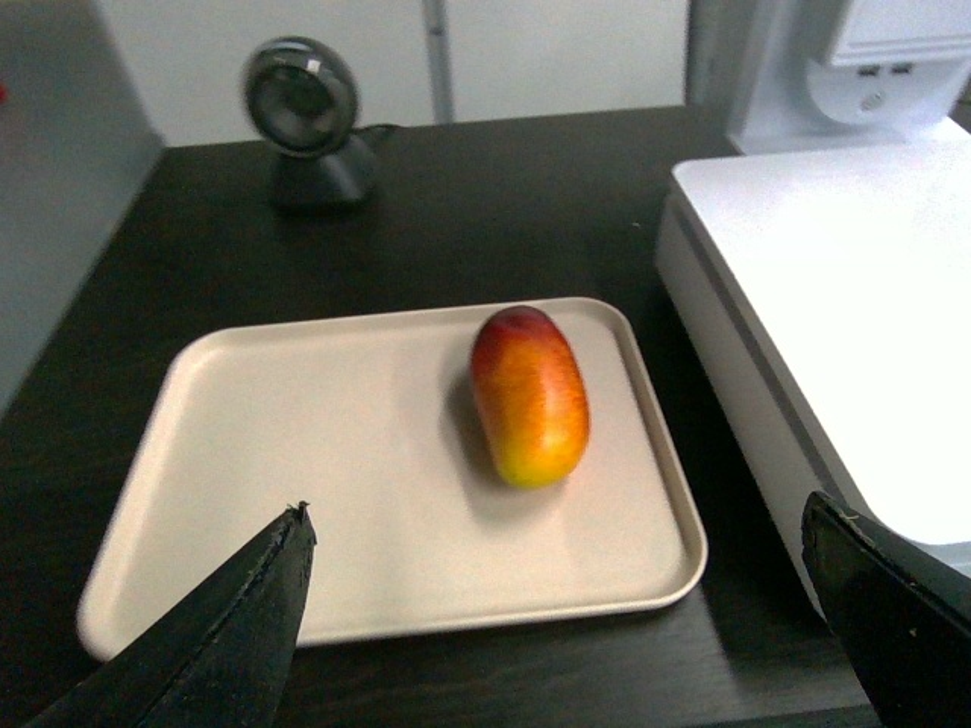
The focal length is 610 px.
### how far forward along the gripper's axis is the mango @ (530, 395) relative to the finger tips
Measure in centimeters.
About 18.9 cm

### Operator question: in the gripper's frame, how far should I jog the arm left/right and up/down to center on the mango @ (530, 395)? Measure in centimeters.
Right by 0.7 cm, down by 9.6 cm

